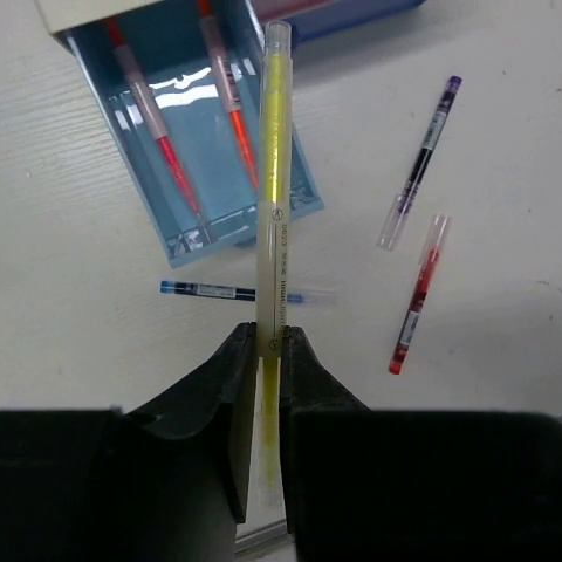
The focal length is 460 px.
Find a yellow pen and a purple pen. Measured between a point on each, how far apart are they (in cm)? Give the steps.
Yellow pen: pixel (274, 207), depth ≈ 14.1 cm
Purple pen: pixel (402, 205), depth ≈ 37.0 cm
Offset in the image plane ≈ 10.4 cm
Depth offset = 37.0 − 14.1 = 22.9 cm
Distance = √(offset in the image plane² + depth offset²) = √(10.4² + 22.9²) = 25.2 cm
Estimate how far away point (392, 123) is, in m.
0.357
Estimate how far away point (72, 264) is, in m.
0.345
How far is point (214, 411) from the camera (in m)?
0.079
